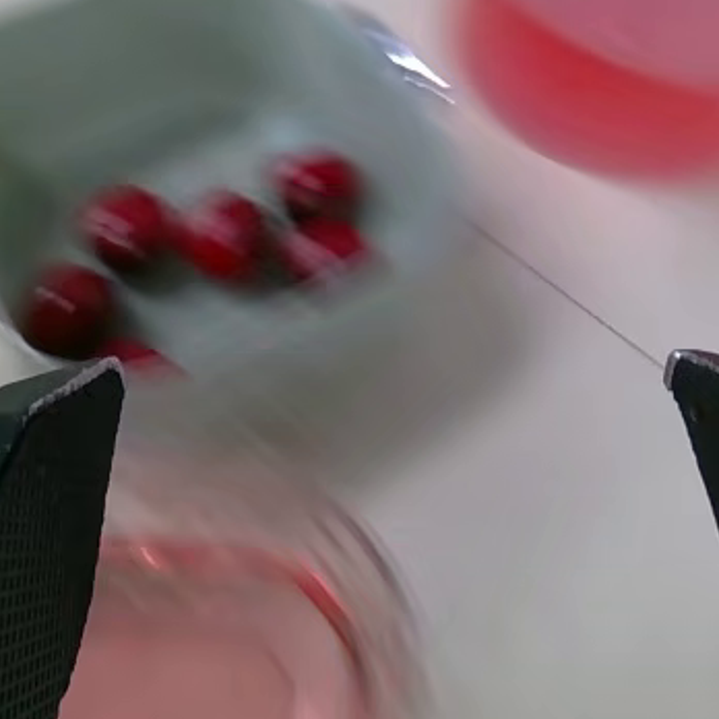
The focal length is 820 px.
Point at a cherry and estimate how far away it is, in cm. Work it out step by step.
Pixel: (71, 300)
Endpoints: (49, 352), (86, 269)
Apparent size = √((86 - 49)² + (352 - 269)²) = 91 px
Real size ≈ 2.9 cm
Distance from the camera = focal length × real size / apparent size = 820 × 2.9 / 91 = 26.1 cm
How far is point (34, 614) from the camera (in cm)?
7.1
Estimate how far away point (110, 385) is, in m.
0.100
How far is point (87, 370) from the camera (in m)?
0.094
